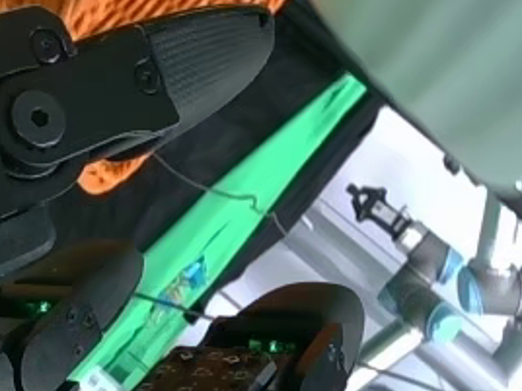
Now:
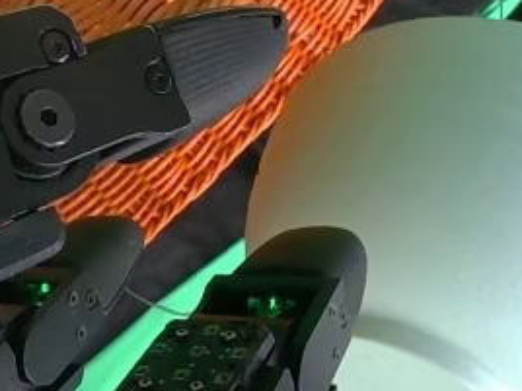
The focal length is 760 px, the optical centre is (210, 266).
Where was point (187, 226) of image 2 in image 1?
[238, 108]
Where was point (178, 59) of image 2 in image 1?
on the gripper
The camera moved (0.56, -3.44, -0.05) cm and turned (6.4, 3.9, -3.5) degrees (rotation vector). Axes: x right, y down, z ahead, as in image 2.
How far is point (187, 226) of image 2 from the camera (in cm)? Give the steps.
Match in image 1: (238, 108)
Lens distortion: small
Corrected for the turn = (238, 108) rotated by (-6.4, -3.9, 3.5) degrees = (193, 195)
Disparity in y = 195 − 226 = -31 px
Pixels from centre = 195 − 266 = -71 px
Depth = (focal length × move down − pixels from centre × move ahead) / disparity = (760 × (-3.44) − (-71) × (-0.05)) / (-31) = (-2614.4 − 3.55) / (-31) = -2617.95 / (-31) = 84.4 cm
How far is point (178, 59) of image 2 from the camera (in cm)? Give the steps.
Match in image 1: it moves with the camera, so can't triangulate
Estimated depth ≈ 9.8 cm
